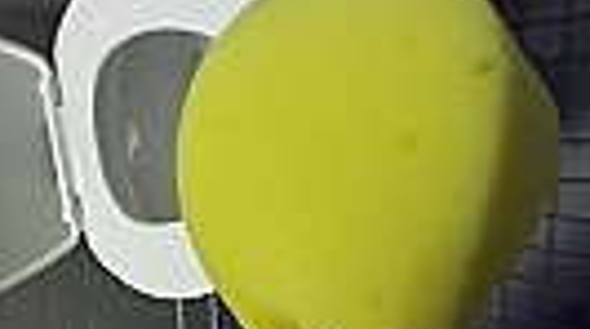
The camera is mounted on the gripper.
> Straight-line distance, point 37,15 to point 126,322, in centimeters? Leave out the unit.
71.4
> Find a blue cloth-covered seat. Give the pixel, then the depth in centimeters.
no blue cloth-covered seat visible
> At which pixel can you see the seat, and how far away, in centimeters?
135,260, 46.1 cm
> Report the depth value at point 166,264. Give it in centimeters. Leave out the unit.
43.2
